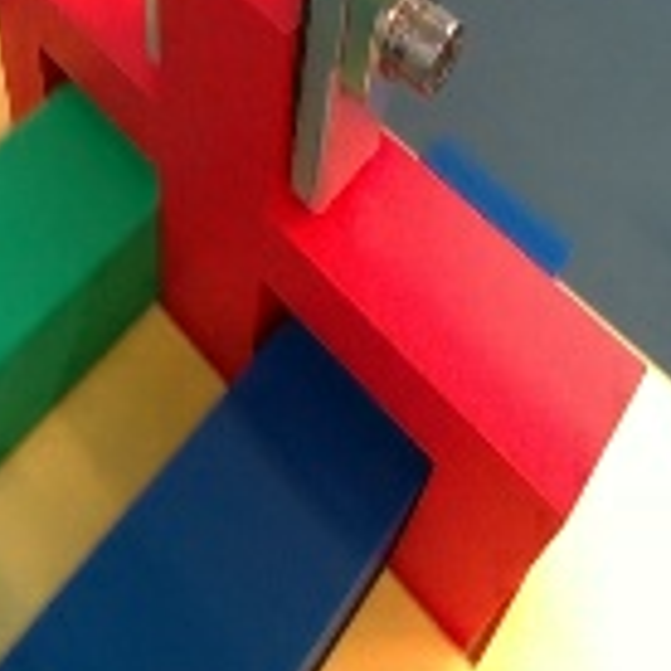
From the camera, how far is the surface at <576, 478>? Report lengths in millimeters.
=> 131 millimeters
From the camera, how far is the surface at <459, 619>? Report lengths in millimeters.
=> 163 millimeters
From the camera, how far is the surface at <94, 41>? Report lengths in millimeters.
=> 155 millimeters
From the camera, how far is the surface at <371, 410>? Report lengths in millimeters.
=> 155 millimeters
From the camera, how far is the surface at <454, 299>? Report lengths in millimeters.
=> 142 millimeters
